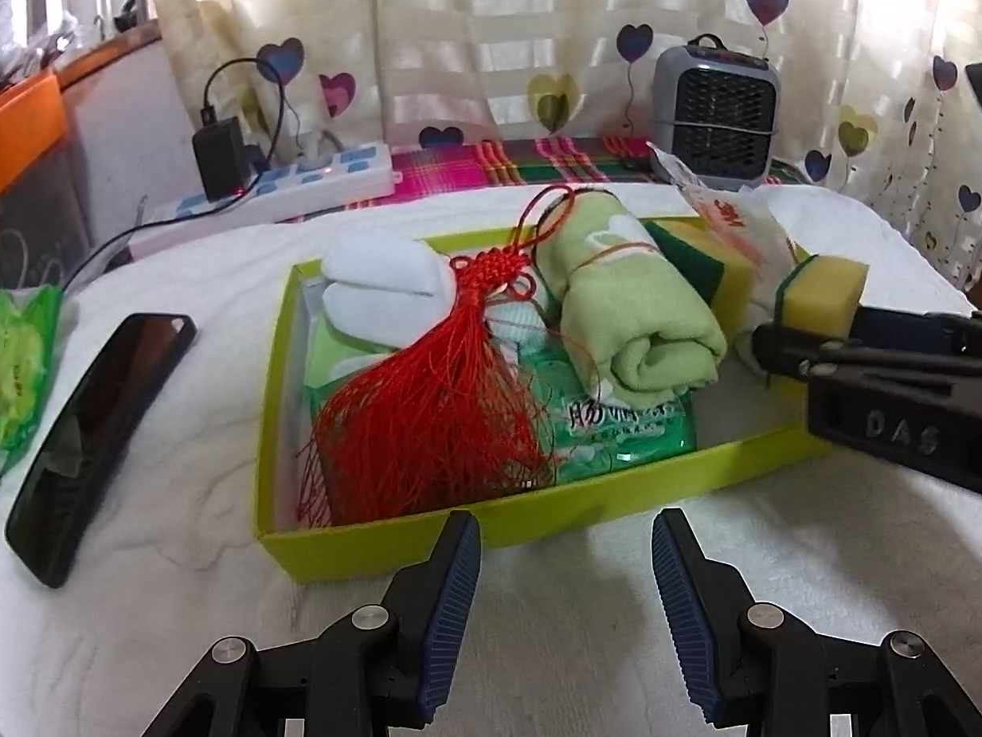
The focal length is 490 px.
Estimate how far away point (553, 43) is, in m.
0.392
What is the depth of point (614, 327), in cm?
15.8
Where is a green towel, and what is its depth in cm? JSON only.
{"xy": [642, 338], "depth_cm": 16.2}
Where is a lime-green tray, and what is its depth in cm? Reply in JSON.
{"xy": [332, 553], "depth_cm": 12.9}
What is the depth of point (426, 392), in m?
0.148
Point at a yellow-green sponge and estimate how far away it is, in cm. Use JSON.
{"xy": [819, 298], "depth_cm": 16.0}
